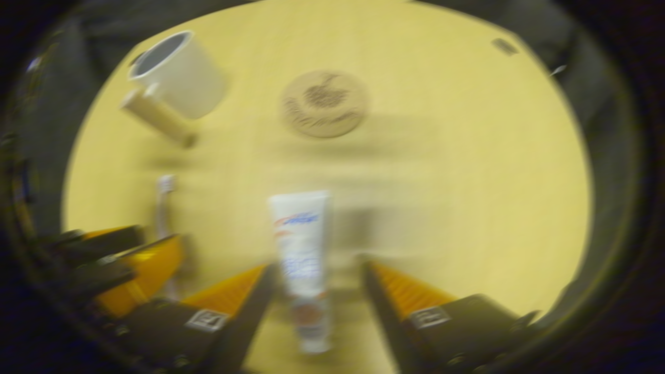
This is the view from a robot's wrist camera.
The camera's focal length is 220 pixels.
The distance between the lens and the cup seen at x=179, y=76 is 133 mm.
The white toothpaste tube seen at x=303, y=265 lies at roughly 159 mm from the camera.
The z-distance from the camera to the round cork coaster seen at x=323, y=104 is 207 mm.
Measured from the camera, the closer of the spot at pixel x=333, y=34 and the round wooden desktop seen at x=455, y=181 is the round wooden desktop seen at x=455, y=181.
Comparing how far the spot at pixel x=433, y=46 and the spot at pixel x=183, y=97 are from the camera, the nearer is the spot at pixel x=183, y=97.
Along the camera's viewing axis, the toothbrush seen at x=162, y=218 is 182 mm out.
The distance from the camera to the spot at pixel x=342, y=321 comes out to 166 mm.
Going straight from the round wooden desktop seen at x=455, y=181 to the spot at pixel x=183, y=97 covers 295 mm.
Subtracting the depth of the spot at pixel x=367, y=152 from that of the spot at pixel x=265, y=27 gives 61 mm.
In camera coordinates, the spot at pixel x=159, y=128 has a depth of 139 mm.
